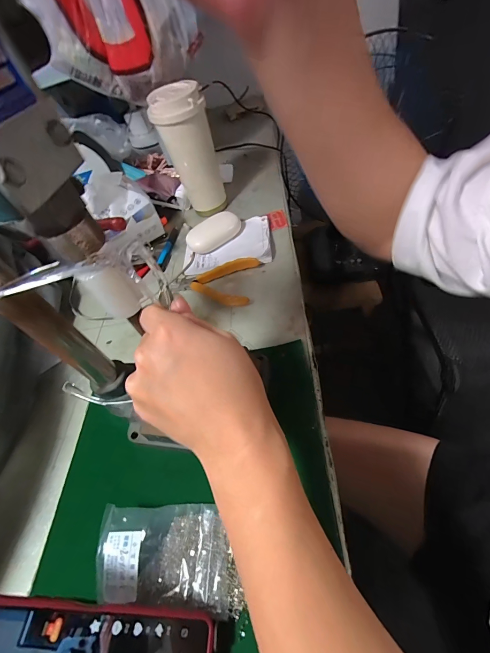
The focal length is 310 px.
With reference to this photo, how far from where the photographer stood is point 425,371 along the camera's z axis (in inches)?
38.35

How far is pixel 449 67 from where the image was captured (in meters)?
1.047

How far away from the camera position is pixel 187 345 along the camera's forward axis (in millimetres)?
184

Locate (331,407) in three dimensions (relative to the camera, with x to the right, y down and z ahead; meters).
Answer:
(0.283, 0.266, 1.000)

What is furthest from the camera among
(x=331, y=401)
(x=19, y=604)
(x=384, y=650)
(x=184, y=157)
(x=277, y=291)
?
(x=331, y=401)

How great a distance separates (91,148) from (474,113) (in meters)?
1.513

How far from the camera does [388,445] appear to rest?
1.484ft

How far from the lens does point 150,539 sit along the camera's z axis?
0.254 meters

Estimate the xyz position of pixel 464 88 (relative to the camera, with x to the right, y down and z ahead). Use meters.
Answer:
(0.821, -0.889, 1.148)

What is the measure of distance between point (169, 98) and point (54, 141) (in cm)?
38.9

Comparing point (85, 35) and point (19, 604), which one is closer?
point (19, 604)

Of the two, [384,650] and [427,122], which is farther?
[427,122]

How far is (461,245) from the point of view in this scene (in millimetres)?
235

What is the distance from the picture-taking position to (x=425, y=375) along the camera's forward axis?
0.975m

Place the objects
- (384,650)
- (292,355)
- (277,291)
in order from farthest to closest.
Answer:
1. (277,291)
2. (292,355)
3. (384,650)

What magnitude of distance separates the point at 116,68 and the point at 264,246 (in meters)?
0.368

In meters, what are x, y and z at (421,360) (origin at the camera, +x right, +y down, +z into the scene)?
(0.561, 0.110, 0.977)

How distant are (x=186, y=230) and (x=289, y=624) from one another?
540mm

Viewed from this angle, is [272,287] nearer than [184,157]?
Yes

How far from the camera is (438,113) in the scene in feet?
4.096

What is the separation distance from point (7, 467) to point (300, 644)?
393 mm

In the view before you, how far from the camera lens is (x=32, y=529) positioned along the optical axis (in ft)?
1.015

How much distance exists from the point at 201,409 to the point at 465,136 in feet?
5.855
